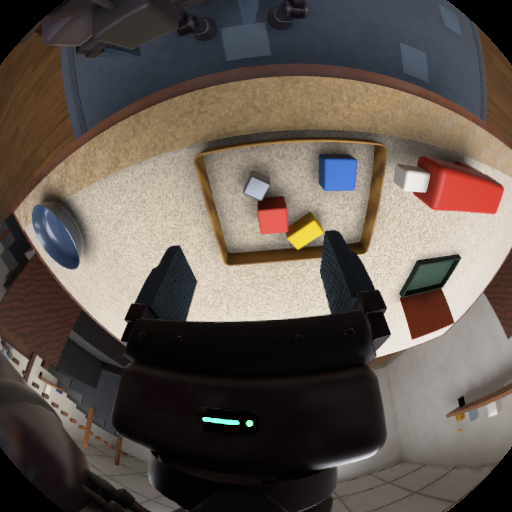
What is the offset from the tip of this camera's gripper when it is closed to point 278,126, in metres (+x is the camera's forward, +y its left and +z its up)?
(0.061, -0.029, 0.156)

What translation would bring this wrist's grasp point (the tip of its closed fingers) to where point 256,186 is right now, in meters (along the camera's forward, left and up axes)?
(0.093, -0.003, 0.087)

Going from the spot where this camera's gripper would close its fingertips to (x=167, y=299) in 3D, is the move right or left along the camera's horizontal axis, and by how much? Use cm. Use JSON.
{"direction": "left", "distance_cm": 4.9}

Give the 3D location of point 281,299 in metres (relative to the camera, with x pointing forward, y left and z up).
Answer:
(0.414, -0.056, -0.096)

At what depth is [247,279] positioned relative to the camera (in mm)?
373

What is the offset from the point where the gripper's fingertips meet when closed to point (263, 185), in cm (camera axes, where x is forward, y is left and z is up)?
(9.2, -1.1, 8.8)

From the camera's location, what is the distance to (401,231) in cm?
28.4

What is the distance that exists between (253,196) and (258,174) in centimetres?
2.9

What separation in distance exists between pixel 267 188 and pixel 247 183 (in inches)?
0.99

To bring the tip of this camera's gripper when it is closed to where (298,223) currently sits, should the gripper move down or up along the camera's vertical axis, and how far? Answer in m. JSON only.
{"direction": "up", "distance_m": 0.050}

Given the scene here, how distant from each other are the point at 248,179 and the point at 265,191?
0.085ft

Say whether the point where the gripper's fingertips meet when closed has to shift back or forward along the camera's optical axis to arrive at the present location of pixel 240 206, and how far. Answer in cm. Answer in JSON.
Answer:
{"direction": "forward", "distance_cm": 14.0}

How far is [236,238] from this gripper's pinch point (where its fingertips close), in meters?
0.183

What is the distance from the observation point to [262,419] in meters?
0.039

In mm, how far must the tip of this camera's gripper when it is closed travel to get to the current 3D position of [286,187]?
159

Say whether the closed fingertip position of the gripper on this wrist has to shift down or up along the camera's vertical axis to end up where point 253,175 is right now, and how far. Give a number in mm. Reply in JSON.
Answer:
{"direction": "up", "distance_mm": 99}

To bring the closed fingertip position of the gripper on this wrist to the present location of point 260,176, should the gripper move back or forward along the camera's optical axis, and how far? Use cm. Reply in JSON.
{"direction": "forward", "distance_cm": 9.4}

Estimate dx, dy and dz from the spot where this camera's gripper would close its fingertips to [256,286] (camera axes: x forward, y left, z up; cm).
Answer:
(25.5, -0.3, -5.9)

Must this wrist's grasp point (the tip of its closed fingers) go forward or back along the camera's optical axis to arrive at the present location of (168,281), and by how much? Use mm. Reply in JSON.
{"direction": "back", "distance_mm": 26}

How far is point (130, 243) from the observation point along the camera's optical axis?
0.320 metres
